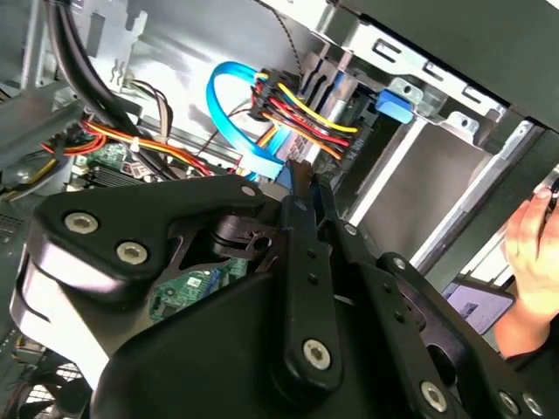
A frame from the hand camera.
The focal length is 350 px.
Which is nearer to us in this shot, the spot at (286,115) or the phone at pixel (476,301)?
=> spot at (286,115)
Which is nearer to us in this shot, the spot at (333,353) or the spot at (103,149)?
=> spot at (333,353)
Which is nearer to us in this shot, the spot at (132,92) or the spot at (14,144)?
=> spot at (14,144)
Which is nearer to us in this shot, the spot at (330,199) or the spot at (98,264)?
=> spot at (98,264)
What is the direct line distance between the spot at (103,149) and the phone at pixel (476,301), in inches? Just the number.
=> 18.7
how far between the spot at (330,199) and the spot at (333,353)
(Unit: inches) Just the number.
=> 3.3
